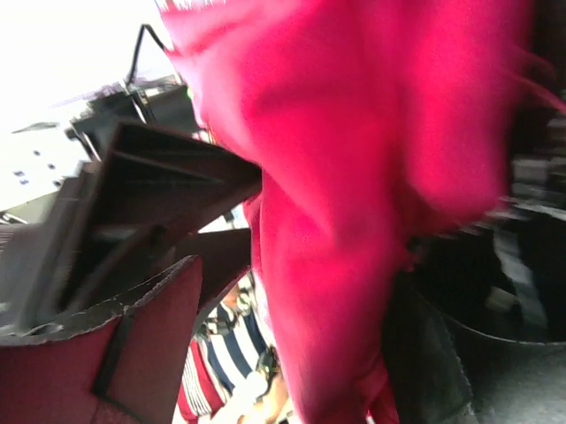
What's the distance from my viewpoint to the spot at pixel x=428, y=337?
86 mm
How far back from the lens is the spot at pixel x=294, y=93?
81 mm
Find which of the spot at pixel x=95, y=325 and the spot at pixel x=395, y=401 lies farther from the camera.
The spot at pixel x=395, y=401
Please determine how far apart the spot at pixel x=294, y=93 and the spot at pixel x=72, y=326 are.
72 mm
